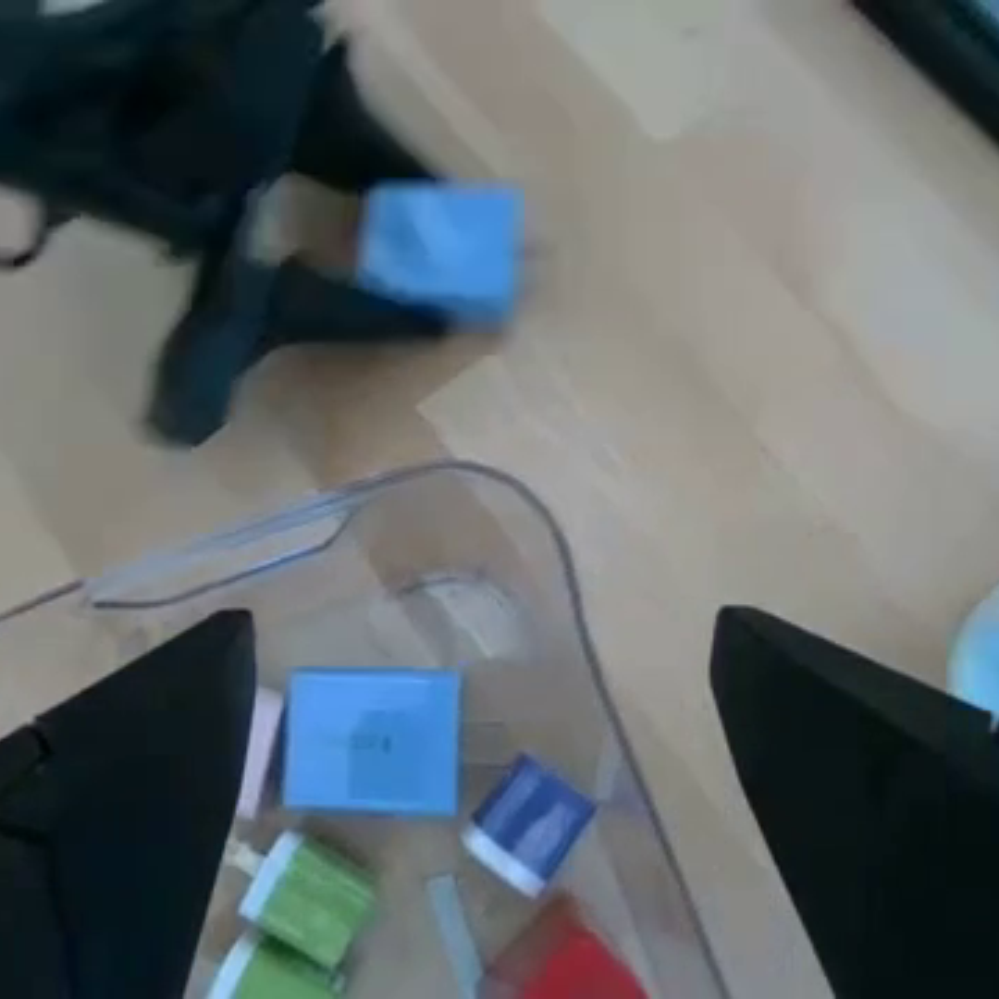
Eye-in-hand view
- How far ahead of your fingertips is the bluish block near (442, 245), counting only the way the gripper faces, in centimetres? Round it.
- 24 cm.
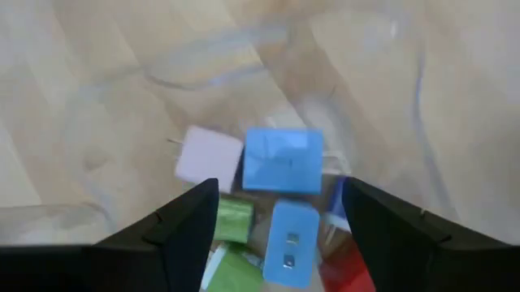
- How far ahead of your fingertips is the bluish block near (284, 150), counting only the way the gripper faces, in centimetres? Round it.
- 7 cm.
